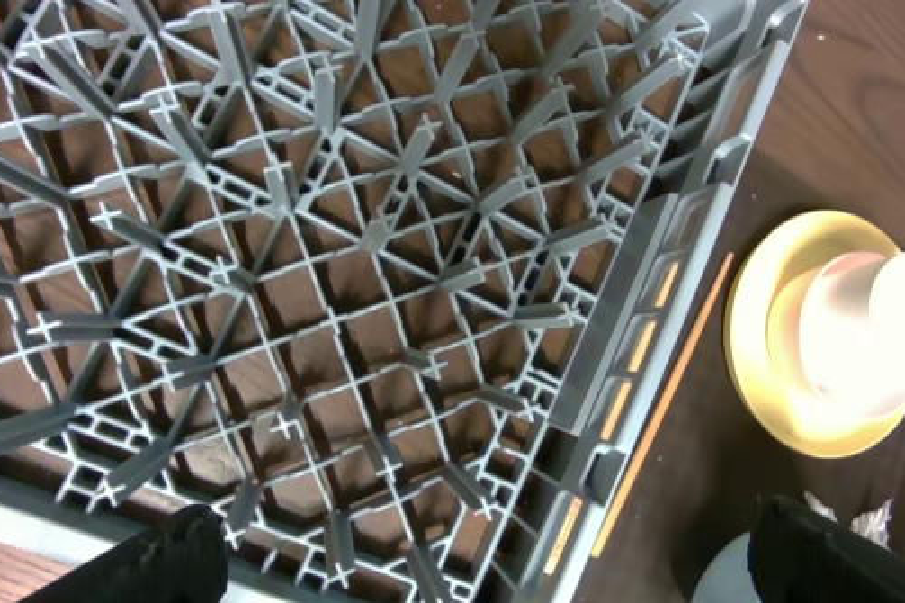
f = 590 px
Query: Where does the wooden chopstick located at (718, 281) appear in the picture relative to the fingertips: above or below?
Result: In the picture, the wooden chopstick located at (718, 281) is above the fingertips.
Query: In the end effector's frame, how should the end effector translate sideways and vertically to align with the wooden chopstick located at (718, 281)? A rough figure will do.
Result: It's 0.17 m to the right and 0.09 m down.
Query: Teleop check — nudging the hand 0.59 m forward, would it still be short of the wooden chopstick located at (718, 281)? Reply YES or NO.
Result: NO
